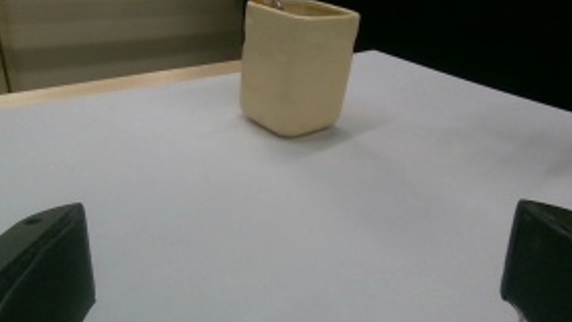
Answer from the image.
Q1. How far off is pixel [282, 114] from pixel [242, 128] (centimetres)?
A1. 4.7

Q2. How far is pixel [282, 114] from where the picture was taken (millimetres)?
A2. 400

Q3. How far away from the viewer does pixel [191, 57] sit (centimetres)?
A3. 179.9

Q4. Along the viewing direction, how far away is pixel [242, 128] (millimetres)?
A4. 424

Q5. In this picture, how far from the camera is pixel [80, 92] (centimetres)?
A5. 49.3

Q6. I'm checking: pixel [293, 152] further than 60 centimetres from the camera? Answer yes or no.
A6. No.

